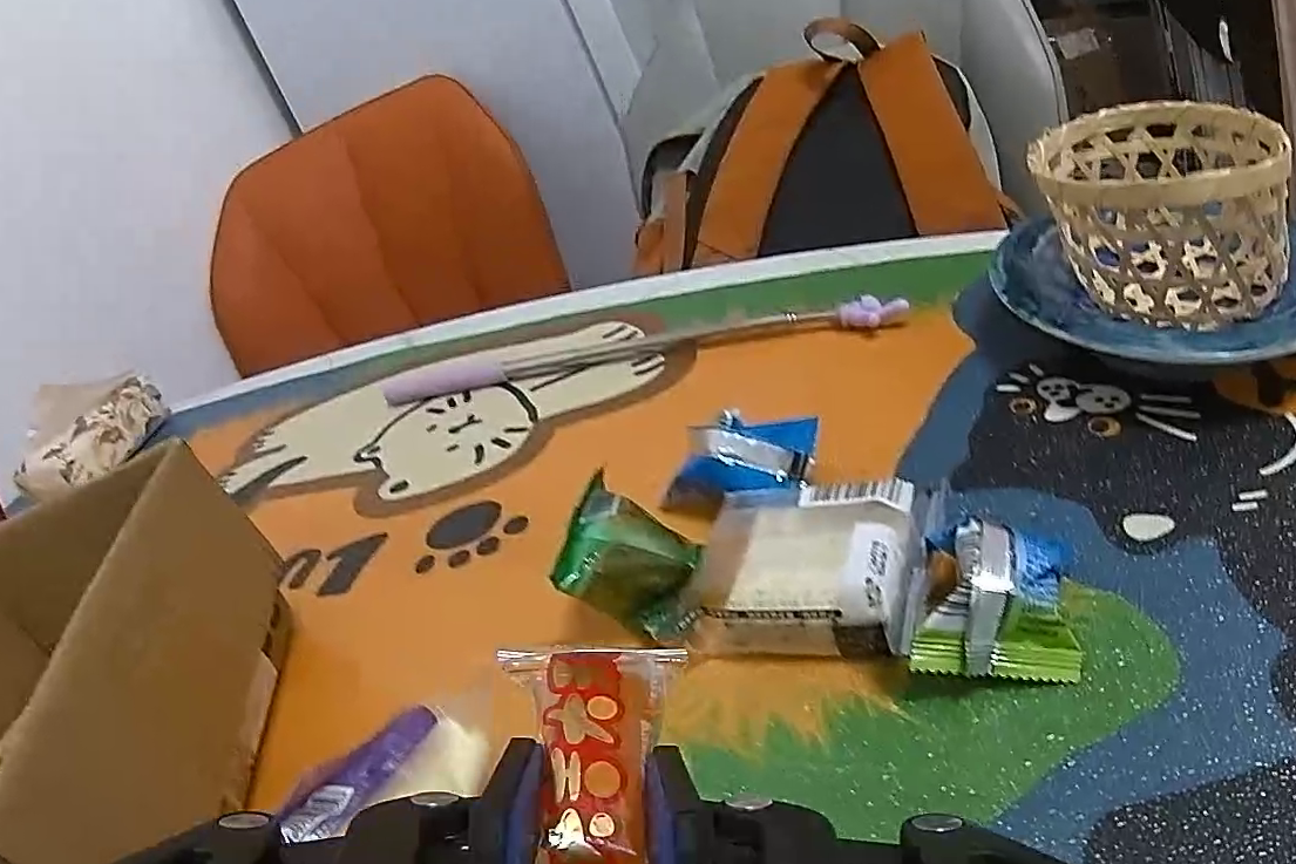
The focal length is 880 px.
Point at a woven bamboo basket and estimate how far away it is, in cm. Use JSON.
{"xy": [1168, 197], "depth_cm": 23.0}
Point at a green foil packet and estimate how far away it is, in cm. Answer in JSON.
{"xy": [622, 563], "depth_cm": 27.2}
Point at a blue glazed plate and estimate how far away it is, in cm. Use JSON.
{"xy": [1032, 277], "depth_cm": 31.7}
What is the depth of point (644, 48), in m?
1.024
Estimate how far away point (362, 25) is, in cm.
103.5
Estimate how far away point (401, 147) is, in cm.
105.7
